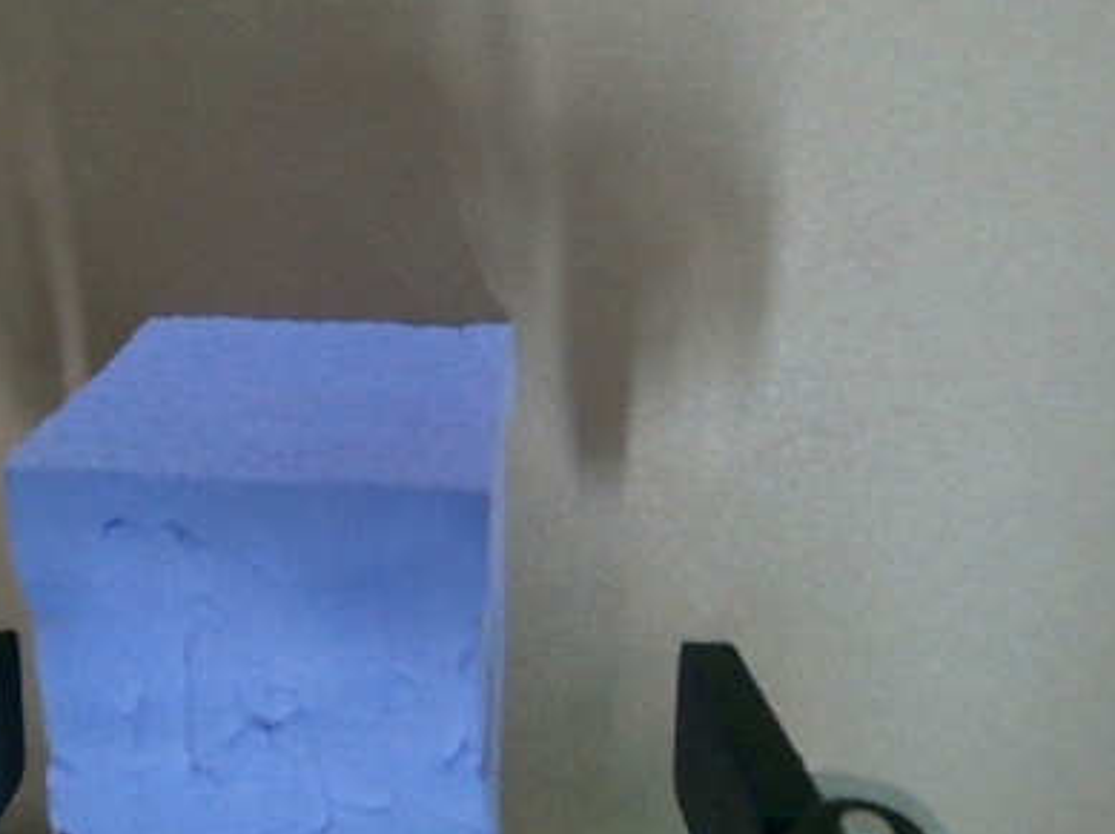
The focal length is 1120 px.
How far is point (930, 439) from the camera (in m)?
0.18
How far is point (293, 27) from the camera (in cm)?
16.9
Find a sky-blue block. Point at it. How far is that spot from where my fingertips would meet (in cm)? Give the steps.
Where the fingertips would meet: pixel (352, 698), depth ~ 16.4 cm
Sky-blue block: pixel (256, 517), depth ~ 12.6 cm
Ahead = object depth - fingertip depth = 12.6 - 16.4 = -3.8 cm
Right of the fingertips ~ -0.8 cm
Down from the fingertips ~ -3.5 cm
Total distance = sqrt(ahead**2 + right**2 + down**2) = sqrt((-3.8)**2 + (-0.8)**2 + (-3.5)**2) = 5.2 cm
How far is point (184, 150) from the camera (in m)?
0.18
